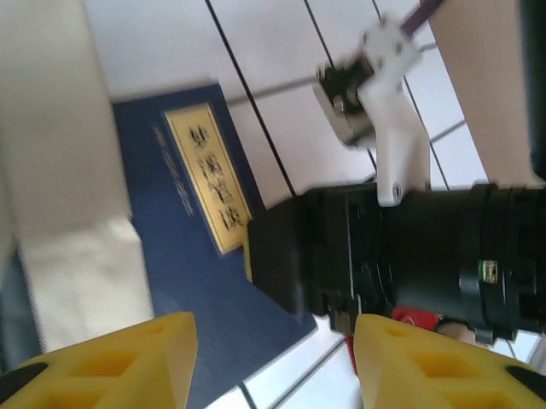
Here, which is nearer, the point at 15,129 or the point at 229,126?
the point at 15,129

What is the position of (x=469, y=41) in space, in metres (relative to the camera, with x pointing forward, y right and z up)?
(0.424, 0.252, 0.210)

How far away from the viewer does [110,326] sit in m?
0.170

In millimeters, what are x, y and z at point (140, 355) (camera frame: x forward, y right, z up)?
(69, -27, -31)

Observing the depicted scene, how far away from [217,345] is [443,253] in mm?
141

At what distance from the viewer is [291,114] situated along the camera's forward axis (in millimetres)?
270

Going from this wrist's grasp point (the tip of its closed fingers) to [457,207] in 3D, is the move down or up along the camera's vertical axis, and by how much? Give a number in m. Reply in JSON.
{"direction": "up", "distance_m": 0.034}

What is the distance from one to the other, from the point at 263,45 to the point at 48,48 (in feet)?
0.502

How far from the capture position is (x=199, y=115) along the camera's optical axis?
0.223 m

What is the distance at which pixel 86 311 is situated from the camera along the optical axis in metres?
0.163

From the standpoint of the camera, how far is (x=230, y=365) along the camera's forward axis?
207 millimetres

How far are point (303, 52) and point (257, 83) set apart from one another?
0.204 feet

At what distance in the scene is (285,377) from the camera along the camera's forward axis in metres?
0.230

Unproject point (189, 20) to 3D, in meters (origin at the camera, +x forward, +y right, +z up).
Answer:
(0.234, -0.057, 0.130)

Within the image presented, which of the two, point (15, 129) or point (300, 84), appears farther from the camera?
point (300, 84)

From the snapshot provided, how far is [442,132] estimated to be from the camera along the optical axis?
38.6cm

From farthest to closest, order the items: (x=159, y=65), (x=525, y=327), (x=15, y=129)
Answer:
(x=159, y=65), (x=15, y=129), (x=525, y=327)

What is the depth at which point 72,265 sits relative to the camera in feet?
0.532

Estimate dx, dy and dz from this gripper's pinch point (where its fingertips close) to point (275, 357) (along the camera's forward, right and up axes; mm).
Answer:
(131, 2, -67)

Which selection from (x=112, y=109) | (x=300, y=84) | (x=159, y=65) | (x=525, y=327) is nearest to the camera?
(x=525, y=327)

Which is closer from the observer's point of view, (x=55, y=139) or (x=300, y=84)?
(x=55, y=139)

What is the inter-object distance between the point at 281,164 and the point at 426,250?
144 mm

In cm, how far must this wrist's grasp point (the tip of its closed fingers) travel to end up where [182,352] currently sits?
2.6

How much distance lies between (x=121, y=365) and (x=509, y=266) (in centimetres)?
12.3

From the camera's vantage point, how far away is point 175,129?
0.212 metres

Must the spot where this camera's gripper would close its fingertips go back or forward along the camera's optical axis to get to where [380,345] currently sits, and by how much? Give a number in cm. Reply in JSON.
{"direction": "back", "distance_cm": 2.0}
